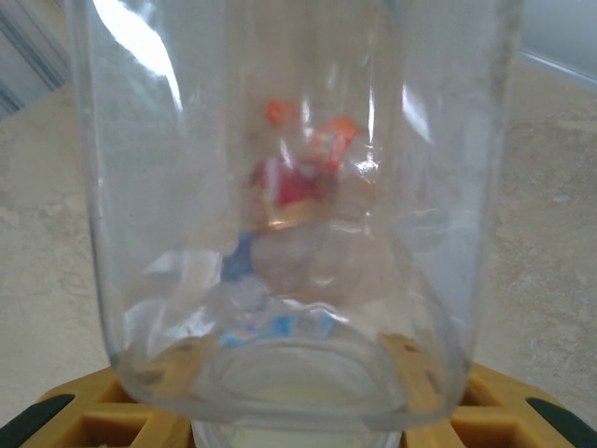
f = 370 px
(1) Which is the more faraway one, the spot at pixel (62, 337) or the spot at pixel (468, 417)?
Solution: spot at pixel (62, 337)
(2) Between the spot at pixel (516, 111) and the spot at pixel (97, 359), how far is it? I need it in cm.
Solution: 51.0
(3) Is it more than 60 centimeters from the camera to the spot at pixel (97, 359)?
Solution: no
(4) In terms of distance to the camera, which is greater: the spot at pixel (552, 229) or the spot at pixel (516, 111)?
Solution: spot at pixel (516, 111)
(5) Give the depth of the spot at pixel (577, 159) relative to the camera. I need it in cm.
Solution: 37.5
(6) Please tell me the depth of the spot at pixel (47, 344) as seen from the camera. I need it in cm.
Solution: 34.9
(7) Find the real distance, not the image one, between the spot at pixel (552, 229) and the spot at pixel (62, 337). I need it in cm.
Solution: 47.6
